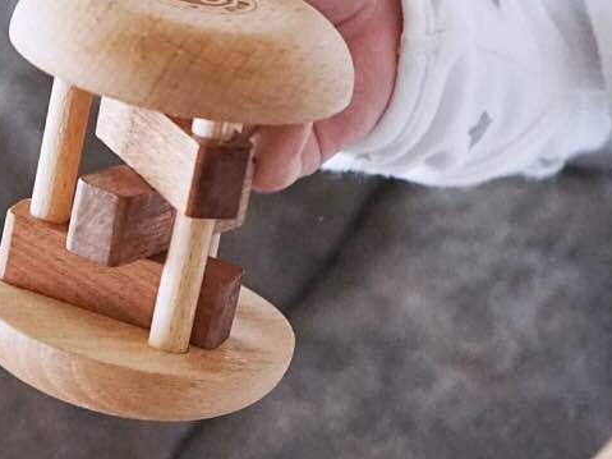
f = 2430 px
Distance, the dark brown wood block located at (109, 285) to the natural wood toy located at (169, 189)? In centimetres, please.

around 2.7 cm

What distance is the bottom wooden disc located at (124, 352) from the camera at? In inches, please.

around 17.4 in

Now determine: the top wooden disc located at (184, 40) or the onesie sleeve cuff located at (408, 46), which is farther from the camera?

the onesie sleeve cuff

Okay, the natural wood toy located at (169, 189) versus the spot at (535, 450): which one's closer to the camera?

the natural wood toy located at (169, 189)

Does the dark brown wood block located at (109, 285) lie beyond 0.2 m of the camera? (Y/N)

Y

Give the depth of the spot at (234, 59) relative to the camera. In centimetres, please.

around 41.2 cm

